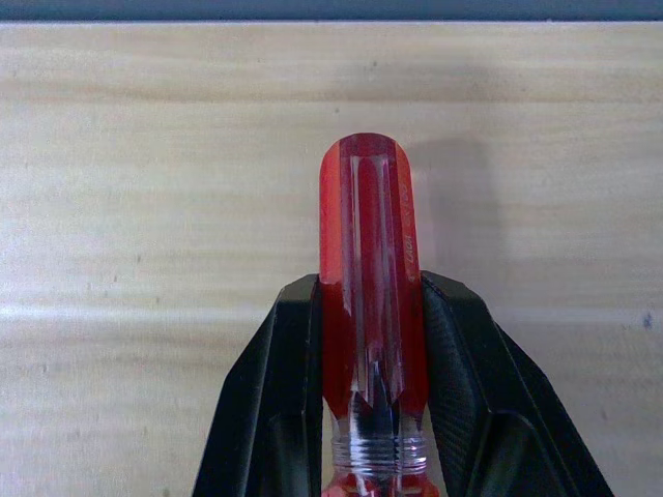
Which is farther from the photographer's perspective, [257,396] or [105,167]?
[105,167]

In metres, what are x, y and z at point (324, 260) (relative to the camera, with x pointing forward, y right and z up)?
(0.093, -0.001, -0.002)

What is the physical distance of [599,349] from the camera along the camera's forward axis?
105 mm

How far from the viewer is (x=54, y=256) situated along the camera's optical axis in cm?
12.1

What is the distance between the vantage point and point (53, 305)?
11.6 centimetres

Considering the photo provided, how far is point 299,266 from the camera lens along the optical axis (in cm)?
11.6

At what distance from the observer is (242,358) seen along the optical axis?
69 millimetres

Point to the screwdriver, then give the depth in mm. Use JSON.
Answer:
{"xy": [371, 311], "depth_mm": 83}

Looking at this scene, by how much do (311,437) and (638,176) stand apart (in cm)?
12.5

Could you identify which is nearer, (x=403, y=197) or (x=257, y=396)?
(x=257, y=396)

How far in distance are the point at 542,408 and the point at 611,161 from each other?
10.0 cm

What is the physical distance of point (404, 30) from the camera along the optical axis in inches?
5.63

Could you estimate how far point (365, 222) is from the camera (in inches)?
3.57

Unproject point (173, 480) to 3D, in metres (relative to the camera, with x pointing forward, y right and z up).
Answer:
(0.098, -0.038, -0.056)

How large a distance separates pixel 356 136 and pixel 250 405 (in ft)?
0.220

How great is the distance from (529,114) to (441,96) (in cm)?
2.9

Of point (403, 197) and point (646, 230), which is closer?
point (403, 197)

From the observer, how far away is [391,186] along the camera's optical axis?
0.095 m
